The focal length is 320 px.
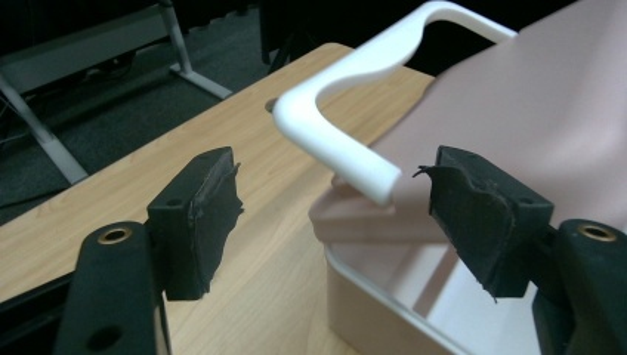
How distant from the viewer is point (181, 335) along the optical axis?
289 mm

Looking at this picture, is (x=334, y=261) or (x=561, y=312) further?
(x=334, y=261)

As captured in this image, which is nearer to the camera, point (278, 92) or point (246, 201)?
point (246, 201)

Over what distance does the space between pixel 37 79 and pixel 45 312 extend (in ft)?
5.80

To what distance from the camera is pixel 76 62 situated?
143.9 centimetres

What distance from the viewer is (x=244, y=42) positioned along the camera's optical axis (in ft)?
7.15

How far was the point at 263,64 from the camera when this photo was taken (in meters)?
1.97

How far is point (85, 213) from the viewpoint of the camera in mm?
383

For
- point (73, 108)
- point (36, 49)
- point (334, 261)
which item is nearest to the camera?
point (334, 261)

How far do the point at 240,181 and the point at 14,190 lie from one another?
1.41 meters

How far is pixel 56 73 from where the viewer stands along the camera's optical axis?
1.40m

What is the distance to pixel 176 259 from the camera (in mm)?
76

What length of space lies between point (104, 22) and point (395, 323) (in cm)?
186.2

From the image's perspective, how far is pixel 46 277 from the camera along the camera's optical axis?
1.072ft

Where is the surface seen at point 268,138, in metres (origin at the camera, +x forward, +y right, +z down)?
(0.481, -0.068, -0.059)

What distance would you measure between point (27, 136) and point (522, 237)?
2009 millimetres

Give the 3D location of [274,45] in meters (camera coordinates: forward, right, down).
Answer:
(1.544, -0.190, -0.640)
